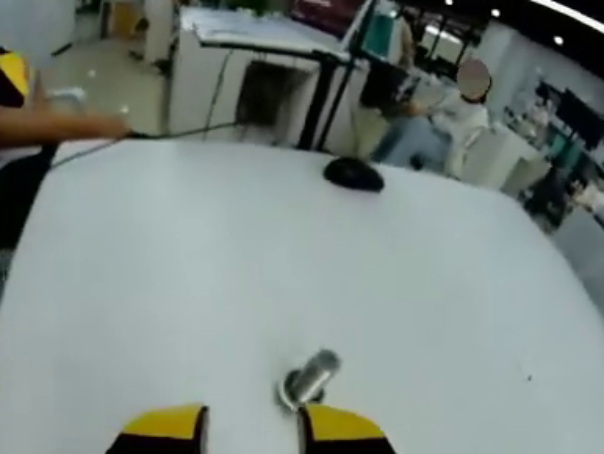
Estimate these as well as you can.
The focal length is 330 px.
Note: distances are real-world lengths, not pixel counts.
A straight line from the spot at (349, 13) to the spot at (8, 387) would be 68 centimetres long.
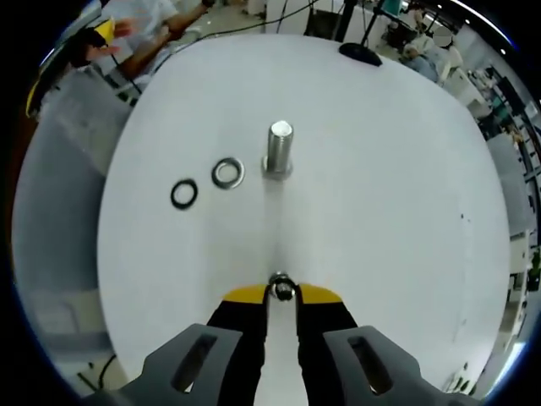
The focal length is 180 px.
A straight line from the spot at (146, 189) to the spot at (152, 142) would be 7 centimetres long.
